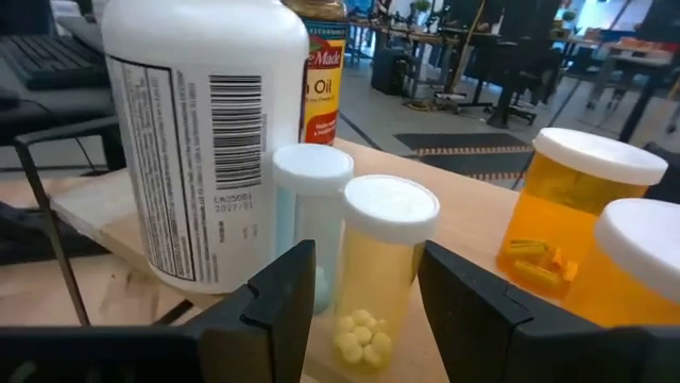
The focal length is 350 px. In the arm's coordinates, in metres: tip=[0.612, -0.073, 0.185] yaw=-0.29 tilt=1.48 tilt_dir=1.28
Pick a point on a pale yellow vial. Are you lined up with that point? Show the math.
Pale yellow vial: pixel (384, 265)
Where the gripper would land if lowered vertically: (356, 339)
Gap right in the image: about 0.002 m
Gap up in the image: about -0.014 m, ignoring height (the point only appears above the landing spot because of the viewpoint)
Image right, in the arm's axes = (cos(yaw), sin(yaw)) = (cos(-0.29), sin(-0.29)) = (0.958, -0.286)
Image up, in the arm's axes = (-sin(yaw), cos(yaw)) = (0.286, 0.958)
Move = gap right * image right + gap up * image up = 0.002 * (0.958, -0.286) + (-0.014) * (0.286, 0.958) = (-0.002, -0.014) m
Target = tip + move = (0.612, -0.073) + (-0.002, -0.014) = (0.610, -0.087) m
Distance to move = sqrt((-0.002)^2 + (-0.014)^2) = 0.014 m
Lined up (within 0.02 m)? 0.014 < 0.02, so yes
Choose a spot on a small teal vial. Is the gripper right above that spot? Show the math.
Small teal vial: pixel (308, 213)
Where the gripper would land if lowered vertically: (356, 339)
Gap right in the image: about -0.020 m
Gap up in the image: about 0.005 m
Image right, in the arm's axes = (cos(yaw), sin(yaw)) = (cos(-0.29), sin(-0.29)) = (0.958, -0.286)
Image up, in the arm's axes = (-sin(yaw), cos(yaw)) = (0.286, 0.958)
Move = gap right * image right + gap up * image up = -0.020 * (0.958, -0.286) + 0.005 * (0.286, 0.958) = (-0.018, 0.011) m
Target = tip + move = (0.612, -0.073) + (-0.018, 0.011) = (0.594, -0.062) m
Distance to move = sqrt((-0.018)^2 + 0.011^2) = 0.021 m
Lined up (within 0.02 m)? 0.021 >= 0.02, so no
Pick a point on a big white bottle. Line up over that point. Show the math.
Big white bottle: pixel (207, 127)
Where the gripper would land if lowered vertically: (356, 339)
Gap right in the image: about -0.052 m
Gap up in the image: about 0.011 m
Image right, in the arm's axes = (cos(yaw), sin(yaw)) = (cos(-0.29), sin(-0.29)) = (0.958, -0.286)
Image up, in the arm's axes = (-sin(yaw), cos(yaw)) = (0.286, 0.958)
Move = gap right * image right + gap up * image up = -0.052 * (0.958, -0.286) + 0.011 * (0.286, 0.958) = (-0.047, 0.025) m
Target = tip + move = (0.612, -0.073) + (-0.047, 0.025) = (0.565, -0.048) m
Distance to move = sqrt((-0.047)^2 + 0.025^2) = 0.053 m
Lined up to begin with (within 0.02 m)? 0.053 >= 0.02, so no
